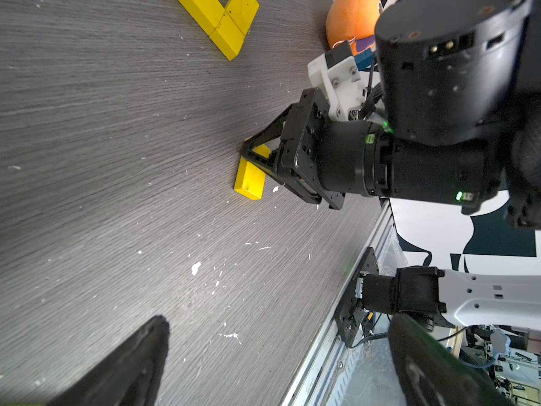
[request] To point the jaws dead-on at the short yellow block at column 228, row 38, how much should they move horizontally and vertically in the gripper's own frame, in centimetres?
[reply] Go 4.9cm to the left and 12.0cm up.
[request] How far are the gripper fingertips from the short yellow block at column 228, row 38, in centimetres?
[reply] That's about 26.4cm.
